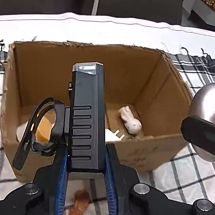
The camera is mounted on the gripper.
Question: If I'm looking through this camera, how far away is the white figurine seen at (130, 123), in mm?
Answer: About 366 mm

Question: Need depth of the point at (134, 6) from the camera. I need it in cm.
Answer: About 70.2 cm

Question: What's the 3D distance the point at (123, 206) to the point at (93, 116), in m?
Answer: About 0.055 m

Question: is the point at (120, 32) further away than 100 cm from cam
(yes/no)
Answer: No

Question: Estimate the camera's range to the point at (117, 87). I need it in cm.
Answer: About 37.0 cm

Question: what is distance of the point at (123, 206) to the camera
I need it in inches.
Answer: About 2.9 in

